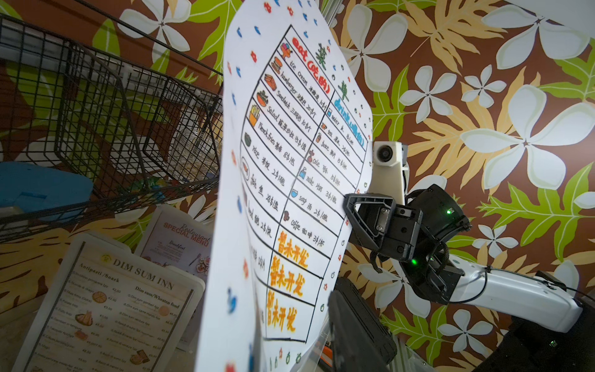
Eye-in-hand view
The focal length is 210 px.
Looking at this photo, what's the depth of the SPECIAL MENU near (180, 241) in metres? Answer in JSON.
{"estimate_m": 0.37}
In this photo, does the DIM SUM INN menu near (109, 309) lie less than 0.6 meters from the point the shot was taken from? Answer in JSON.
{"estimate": true}
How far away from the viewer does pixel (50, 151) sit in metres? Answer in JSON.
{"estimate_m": 0.27}
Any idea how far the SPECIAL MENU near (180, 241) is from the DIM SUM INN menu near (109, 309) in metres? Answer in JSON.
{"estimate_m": 0.12}
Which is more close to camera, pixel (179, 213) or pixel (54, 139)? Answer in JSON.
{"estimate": "pixel (54, 139)"}
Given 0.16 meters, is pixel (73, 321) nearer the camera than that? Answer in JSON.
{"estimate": false}
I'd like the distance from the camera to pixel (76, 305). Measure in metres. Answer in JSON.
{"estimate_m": 0.26}
